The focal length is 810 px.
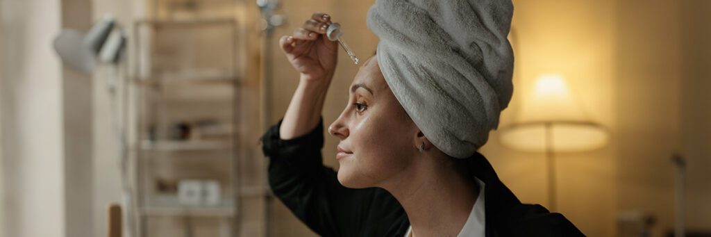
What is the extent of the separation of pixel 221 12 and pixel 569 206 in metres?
2.37

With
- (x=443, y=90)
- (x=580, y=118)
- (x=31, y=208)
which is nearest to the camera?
(x=443, y=90)

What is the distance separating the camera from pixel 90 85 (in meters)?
2.98

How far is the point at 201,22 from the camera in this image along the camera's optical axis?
460cm

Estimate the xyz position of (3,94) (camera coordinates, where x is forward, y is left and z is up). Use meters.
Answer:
(3.41, 1.48, 0.10)

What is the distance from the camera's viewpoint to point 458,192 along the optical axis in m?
1.08

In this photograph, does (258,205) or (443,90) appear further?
(258,205)

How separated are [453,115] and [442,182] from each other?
0.12 m

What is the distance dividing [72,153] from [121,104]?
196 centimetres

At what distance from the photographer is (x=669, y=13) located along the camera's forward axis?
452cm

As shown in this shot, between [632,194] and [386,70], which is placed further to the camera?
[632,194]

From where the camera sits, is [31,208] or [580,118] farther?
[580,118]

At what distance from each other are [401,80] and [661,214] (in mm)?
4028

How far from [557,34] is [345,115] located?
3790 millimetres

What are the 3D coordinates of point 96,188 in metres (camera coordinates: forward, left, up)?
(4.55, 1.45, -0.39)

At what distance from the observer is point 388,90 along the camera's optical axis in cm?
104

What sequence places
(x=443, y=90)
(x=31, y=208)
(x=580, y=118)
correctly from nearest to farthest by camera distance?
(x=443, y=90) → (x=31, y=208) → (x=580, y=118)

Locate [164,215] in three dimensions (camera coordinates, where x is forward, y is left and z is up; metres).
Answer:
(4.93, 1.16, -0.59)

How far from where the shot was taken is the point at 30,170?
336 centimetres

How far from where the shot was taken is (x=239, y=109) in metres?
4.96

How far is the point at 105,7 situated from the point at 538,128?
2.49m

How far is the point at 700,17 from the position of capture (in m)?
4.50

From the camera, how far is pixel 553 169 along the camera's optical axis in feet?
15.4
